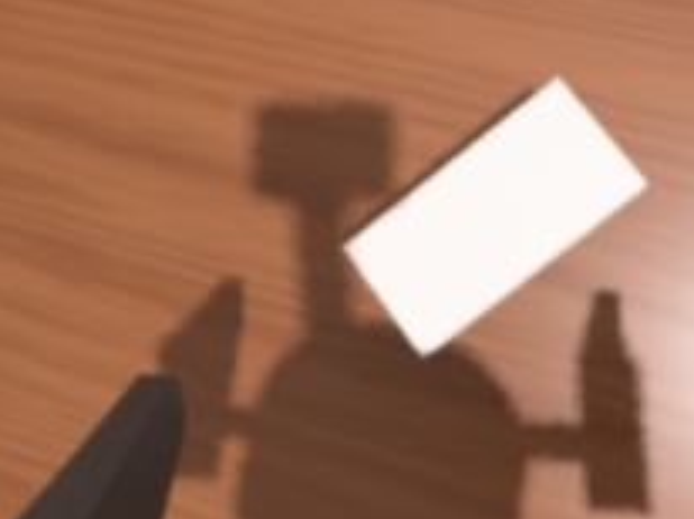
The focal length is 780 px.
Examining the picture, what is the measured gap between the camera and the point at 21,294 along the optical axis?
258 millimetres

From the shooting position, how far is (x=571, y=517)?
0.21 meters

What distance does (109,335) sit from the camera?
24.9 centimetres

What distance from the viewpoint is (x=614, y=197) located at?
178mm

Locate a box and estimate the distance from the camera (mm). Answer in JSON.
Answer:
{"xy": [493, 217], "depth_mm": 186}

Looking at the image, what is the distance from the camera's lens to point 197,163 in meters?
0.24

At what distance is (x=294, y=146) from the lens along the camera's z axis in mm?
233

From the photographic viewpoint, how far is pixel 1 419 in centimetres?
25.9
